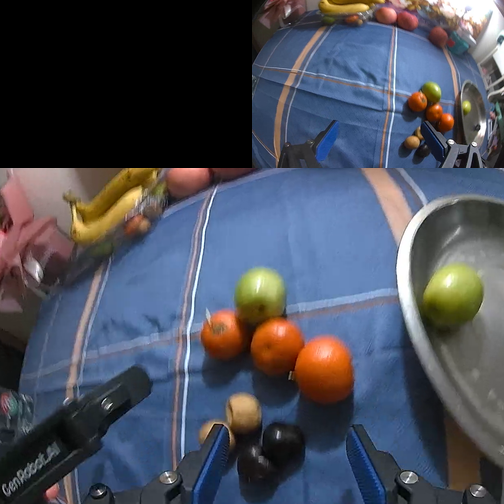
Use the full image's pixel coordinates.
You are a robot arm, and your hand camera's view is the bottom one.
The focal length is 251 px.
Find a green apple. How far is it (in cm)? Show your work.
Pixel: (260, 294)
Endpoints: (235, 302), (286, 291)
Apparent size = √((286 - 235)² + (302 - 291)²) = 52 px
Physical size ≈ 3.5 cm
Depth = focal length · physical size / apparent size = 251 · 3.5 / 52 = 16.9 cm
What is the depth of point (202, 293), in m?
0.22
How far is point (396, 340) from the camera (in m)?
0.15
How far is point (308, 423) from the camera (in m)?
0.16
